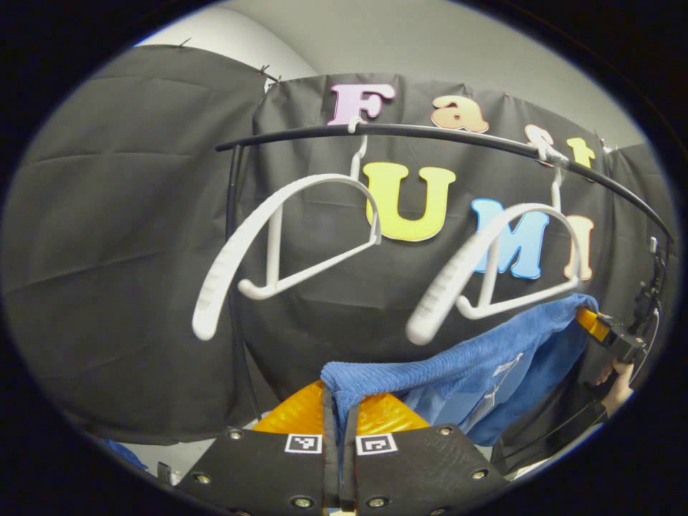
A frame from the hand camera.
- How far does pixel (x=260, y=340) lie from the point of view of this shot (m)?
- It's 0.888 meters away.
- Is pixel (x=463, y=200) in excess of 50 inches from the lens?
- No.
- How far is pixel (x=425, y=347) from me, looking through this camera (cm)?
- About 72.4 centimeters.
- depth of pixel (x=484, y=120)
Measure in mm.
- Approximately 650 millimeters.
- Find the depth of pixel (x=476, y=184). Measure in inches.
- Estimated at 27.4 inches.
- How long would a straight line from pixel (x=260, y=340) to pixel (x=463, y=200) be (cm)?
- That's roughly 103.1 centimeters.
